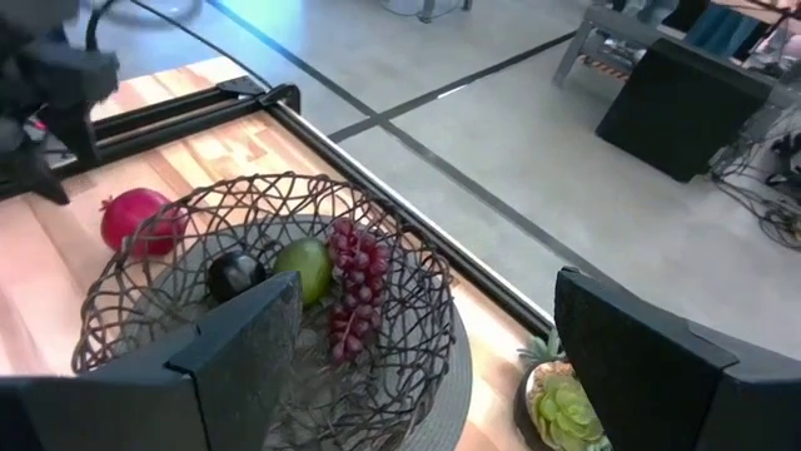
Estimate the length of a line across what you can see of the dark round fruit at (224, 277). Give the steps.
Physical span ≈ 5.5 cm
Endpoints: (208, 287), (255, 261)
Apparent span = √((255 - 208)² + (287 - 261)²) = 54 px
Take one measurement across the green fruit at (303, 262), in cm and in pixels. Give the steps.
Physical span ≈ 6.2 cm
Endpoints: (288, 245), (327, 289)
Apparent span = √((327 - 288)² + (289 - 245)²) = 59 px
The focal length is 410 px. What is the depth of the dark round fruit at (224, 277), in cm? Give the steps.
Distance = focal length · physical span / apparent span = 410 · 5.5 / 54 = 41.8 cm
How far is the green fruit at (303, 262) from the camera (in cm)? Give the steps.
Distance = focal length · physical span / apparent span = 410 · 6.2 / 59 = 43.1 cm
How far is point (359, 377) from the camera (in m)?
0.422
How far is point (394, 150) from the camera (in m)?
2.102
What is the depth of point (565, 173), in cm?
222.7
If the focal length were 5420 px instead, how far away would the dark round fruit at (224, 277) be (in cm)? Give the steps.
Distance = focal length · physical span / apparent span = 5420 · 5.5 / 54 = 552.0 cm
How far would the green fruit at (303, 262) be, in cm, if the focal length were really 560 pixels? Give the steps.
Distance = focal length · physical span / apparent span = 560 · 6.2 / 59 = 58.8 cm
